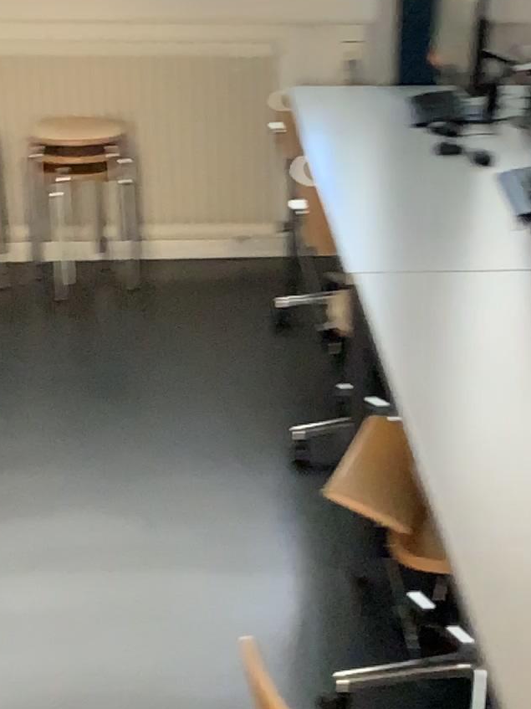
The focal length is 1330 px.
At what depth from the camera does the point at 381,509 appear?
8.01 ft

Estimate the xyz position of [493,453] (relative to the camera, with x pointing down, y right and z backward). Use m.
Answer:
(0.15, 0.34, -1.97)

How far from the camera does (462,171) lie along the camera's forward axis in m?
3.67

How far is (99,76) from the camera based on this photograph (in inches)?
199

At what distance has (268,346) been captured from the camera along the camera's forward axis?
174 inches

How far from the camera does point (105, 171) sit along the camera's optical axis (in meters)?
4.89

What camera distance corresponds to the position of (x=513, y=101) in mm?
4280

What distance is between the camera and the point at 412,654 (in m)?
2.76

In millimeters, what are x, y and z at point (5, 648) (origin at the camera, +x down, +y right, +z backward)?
(607, -538, -2790)

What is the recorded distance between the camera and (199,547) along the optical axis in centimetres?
318

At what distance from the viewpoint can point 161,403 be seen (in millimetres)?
3980
